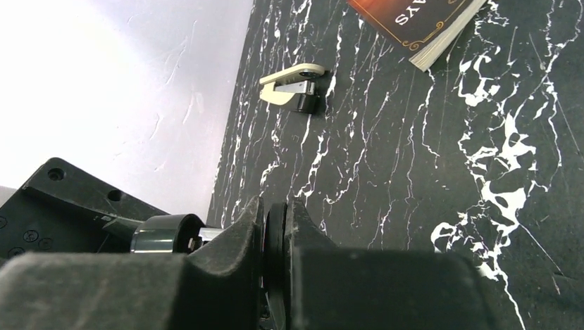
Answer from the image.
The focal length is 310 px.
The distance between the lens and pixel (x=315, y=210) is 37.6 centimeters.
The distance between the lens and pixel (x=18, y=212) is 15.9 centimeters.
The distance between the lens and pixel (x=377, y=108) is 31.8 centimeters.
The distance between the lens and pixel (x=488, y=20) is 23.5 centimeters.
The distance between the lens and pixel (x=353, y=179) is 32.8 centimeters.
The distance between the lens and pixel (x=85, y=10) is 59.2 centimeters.
